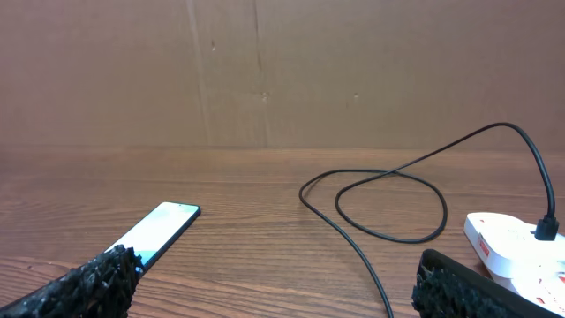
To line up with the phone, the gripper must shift left.
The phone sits 399 mm from the camera.
